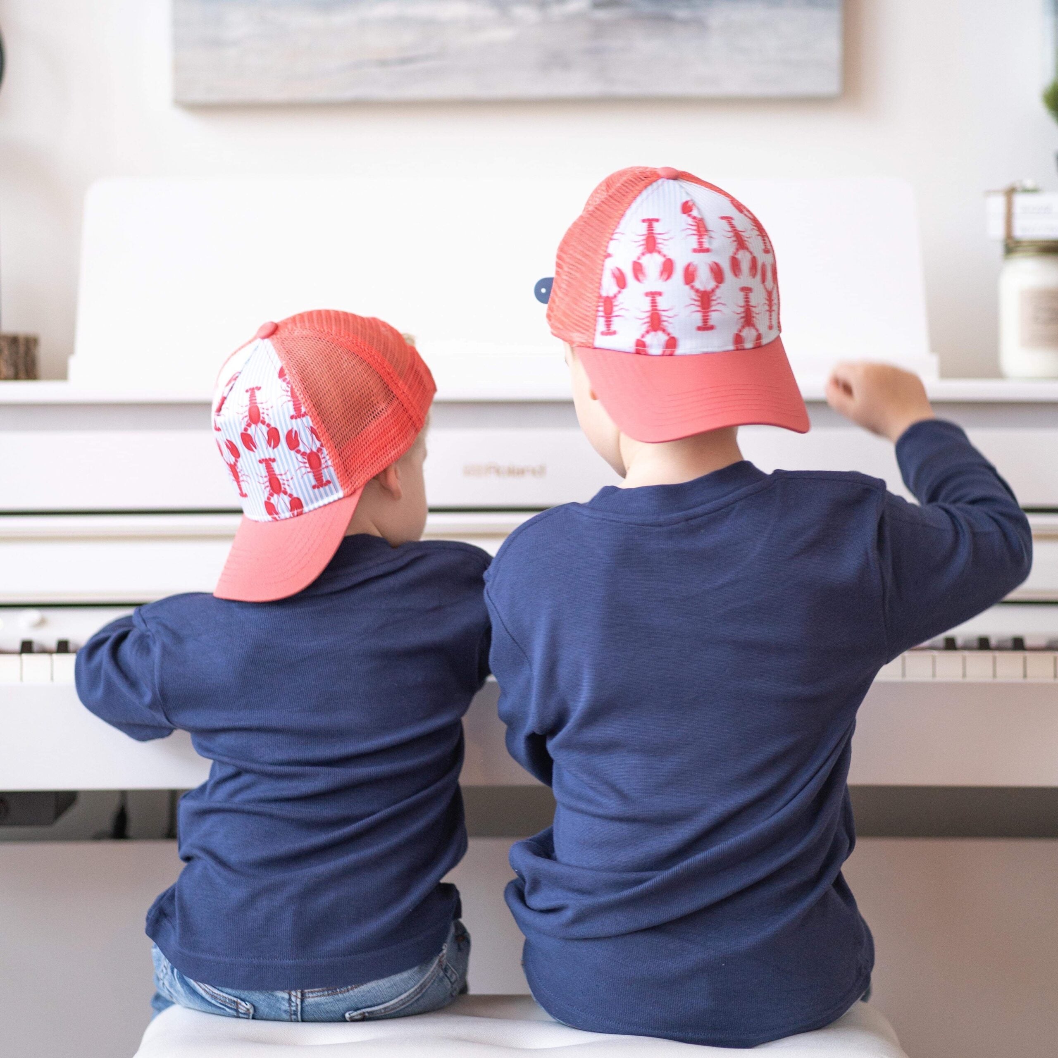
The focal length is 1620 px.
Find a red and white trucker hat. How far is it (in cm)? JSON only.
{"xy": [310, 439], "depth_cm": 116.0}
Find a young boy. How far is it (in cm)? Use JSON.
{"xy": [714, 632], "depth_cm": 105.9}
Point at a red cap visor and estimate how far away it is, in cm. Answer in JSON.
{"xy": [695, 390], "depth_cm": 110.3}
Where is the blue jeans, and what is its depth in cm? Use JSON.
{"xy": [328, 1002], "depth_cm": 115.7}
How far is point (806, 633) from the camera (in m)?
1.06
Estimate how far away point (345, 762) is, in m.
1.15
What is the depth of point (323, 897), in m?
1.14
